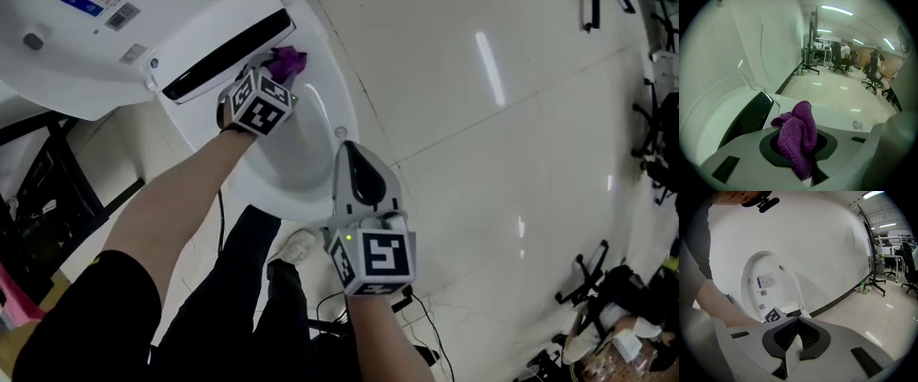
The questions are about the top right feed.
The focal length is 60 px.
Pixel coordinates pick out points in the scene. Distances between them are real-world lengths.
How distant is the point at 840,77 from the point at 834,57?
31.58 inches

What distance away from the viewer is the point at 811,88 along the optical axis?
104.3 centimetres

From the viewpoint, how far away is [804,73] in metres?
1.429

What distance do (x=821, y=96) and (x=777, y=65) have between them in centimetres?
80.7

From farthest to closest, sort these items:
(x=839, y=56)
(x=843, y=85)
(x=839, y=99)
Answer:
(x=839, y=56)
(x=843, y=85)
(x=839, y=99)

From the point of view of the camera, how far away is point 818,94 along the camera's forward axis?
2.994 feet

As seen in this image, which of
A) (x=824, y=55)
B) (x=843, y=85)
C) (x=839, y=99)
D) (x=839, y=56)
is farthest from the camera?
(x=824, y=55)

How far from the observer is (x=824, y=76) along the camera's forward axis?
4.676 ft

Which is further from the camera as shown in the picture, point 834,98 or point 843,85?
point 843,85

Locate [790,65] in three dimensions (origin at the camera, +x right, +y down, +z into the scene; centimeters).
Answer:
(-17.8, -67.4, 117.2)

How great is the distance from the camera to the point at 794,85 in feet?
3.632

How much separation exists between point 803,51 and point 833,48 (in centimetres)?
124.4

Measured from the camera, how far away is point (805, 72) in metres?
1.527

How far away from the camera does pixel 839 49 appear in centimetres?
127.4

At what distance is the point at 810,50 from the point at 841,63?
1.210m

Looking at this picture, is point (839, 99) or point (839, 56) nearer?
point (839, 99)

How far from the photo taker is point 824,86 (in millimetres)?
1091

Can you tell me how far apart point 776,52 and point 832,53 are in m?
1.968

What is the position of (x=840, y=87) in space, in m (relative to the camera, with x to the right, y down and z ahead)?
(0.907, -0.157, 1.060)

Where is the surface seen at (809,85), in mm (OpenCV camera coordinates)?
(215, -190, 1110)

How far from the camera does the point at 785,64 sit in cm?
90.2

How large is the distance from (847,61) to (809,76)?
161.2cm

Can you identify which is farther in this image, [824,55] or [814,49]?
[824,55]
